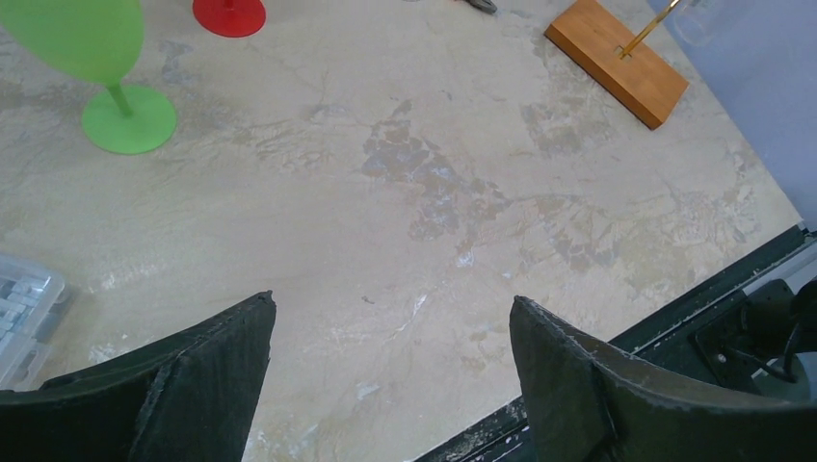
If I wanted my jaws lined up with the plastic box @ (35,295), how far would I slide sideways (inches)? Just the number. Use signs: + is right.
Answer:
-10
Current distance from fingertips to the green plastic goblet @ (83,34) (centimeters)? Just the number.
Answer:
26
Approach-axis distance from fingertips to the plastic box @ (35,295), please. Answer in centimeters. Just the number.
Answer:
8
